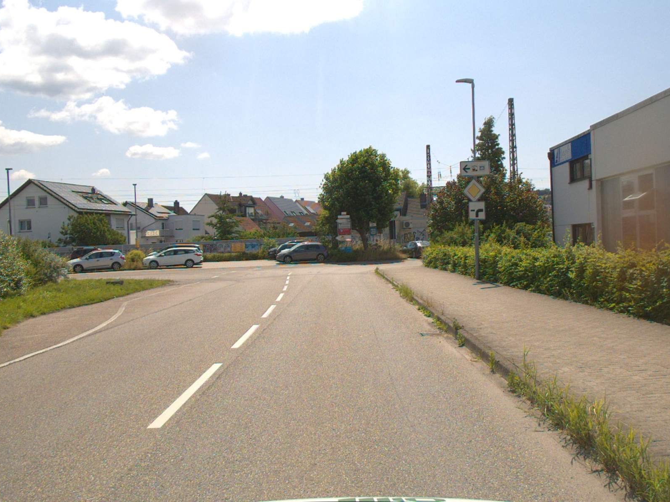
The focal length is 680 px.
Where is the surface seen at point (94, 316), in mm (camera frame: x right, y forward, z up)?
(-6425, 18335, -1677)

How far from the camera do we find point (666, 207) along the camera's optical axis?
15578 mm

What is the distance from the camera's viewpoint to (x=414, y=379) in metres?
7.73

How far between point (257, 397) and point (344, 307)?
9699mm

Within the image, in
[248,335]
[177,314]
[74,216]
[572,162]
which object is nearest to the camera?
[248,335]

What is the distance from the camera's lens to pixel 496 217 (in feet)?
118

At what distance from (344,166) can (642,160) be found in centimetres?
4012

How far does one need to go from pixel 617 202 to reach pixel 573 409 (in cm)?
1467

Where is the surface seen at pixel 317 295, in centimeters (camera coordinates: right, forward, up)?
(-52, 2054, -129)

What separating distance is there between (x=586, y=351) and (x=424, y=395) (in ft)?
7.97

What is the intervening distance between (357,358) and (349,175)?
155ft

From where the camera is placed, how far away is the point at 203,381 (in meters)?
7.80

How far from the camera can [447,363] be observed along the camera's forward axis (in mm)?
8687

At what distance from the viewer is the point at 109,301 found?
24298mm

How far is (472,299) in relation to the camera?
15.7 meters

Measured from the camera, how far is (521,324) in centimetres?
1083

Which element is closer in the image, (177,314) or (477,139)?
(177,314)

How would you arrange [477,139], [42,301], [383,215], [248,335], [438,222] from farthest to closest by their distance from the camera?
[383,215] > [477,139] > [438,222] > [42,301] > [248,335]

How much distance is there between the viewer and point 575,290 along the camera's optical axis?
47.0 feet

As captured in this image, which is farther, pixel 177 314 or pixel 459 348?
pixel 177 314

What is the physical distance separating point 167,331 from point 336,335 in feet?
12.7

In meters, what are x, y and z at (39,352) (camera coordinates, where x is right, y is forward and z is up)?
(-5.07, 11.80, -1.67)

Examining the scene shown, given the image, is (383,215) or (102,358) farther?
(383,215)
